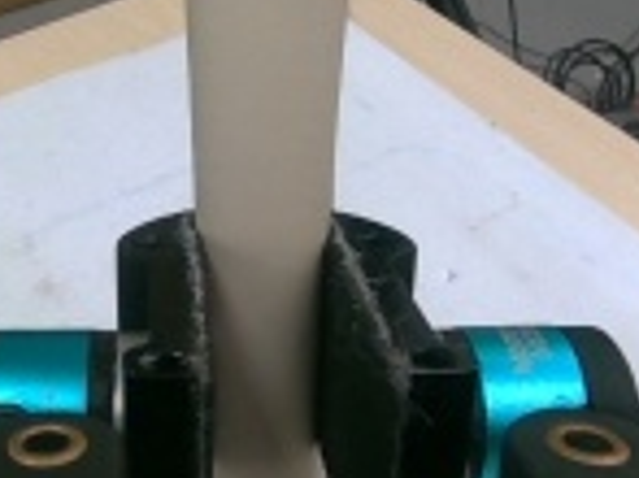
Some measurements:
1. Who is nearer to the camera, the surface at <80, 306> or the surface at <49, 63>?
The surface at <80, 306>.
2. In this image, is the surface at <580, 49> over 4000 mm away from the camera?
No.
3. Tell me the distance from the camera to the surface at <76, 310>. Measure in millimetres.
447 mm.
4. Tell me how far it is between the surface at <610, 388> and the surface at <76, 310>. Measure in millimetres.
391 mm.
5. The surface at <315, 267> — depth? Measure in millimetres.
100 mm.
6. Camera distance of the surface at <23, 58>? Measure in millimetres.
632 mm.
